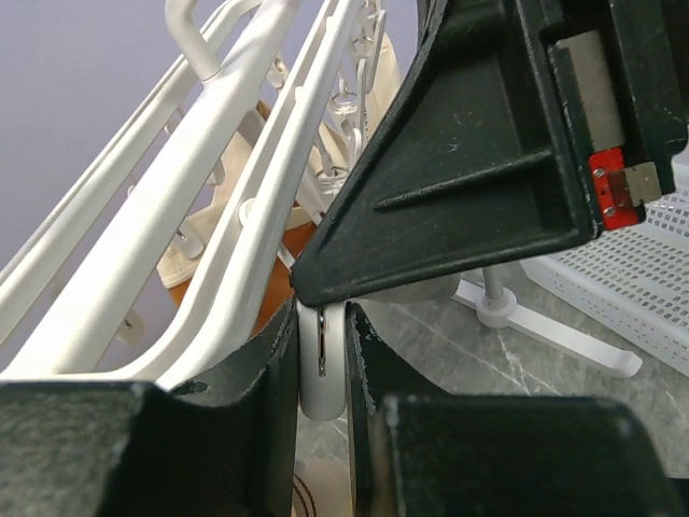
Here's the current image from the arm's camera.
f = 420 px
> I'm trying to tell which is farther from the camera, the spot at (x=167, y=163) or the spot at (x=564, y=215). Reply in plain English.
Between the spot at (x=167, y=163) and the spot at (x=564, y=215), the greater distance from the camera belongs to the spot at (x=167, y=163).
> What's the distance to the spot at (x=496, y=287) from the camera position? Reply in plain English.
Relative to the camera, the spot at (x=496, y=287) sits at a depth of 0.58 m.
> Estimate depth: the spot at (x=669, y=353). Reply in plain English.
The image puts the spot at (x=669, y=353) at a depth of 0.45 m.
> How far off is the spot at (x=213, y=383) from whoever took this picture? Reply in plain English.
The distance between the lens and the spot at (x=213, y=383) is 0.08 m.
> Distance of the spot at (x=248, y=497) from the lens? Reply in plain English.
The camera sees the spot at (x=248, y=497) at a depth of 0.07 m.
